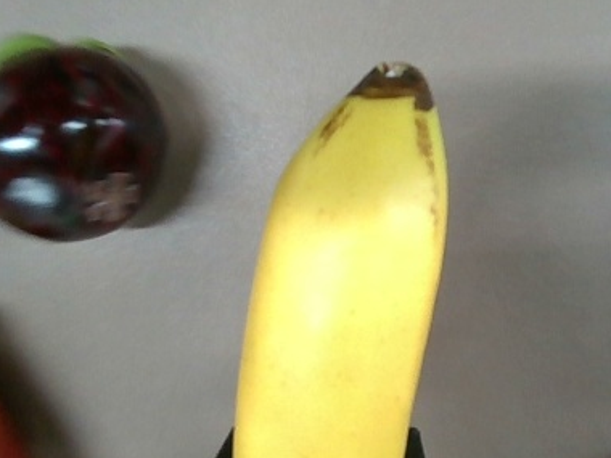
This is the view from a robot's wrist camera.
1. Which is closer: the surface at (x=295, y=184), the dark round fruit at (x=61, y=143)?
The surface at (x=295, y=184)
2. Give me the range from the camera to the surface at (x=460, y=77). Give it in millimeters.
212 millimeters
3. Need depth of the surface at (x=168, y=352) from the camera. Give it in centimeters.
24.3 centimeters
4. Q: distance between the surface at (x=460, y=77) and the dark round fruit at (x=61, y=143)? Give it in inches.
5.1 inches
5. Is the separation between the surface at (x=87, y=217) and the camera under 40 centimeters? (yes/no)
Yes
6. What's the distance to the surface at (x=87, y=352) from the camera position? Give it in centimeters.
24.7 centimeters
